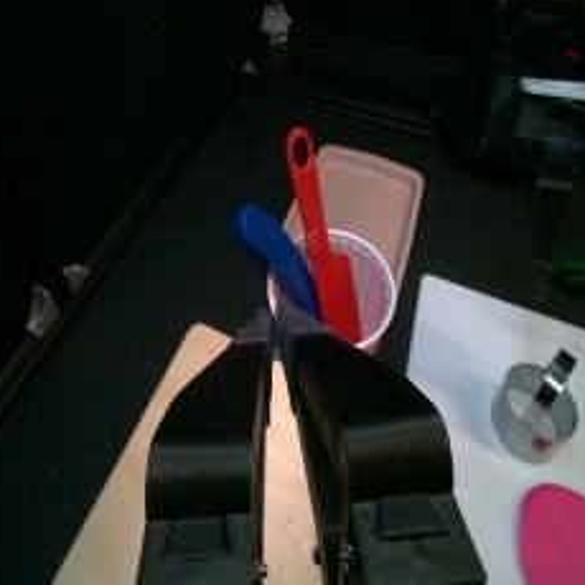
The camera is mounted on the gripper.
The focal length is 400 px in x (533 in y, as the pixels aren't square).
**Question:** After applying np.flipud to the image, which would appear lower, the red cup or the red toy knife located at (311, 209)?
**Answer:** the red toy knife

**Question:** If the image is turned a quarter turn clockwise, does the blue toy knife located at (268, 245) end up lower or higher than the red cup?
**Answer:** higher

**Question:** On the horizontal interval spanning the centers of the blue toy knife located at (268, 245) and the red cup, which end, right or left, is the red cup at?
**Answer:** right

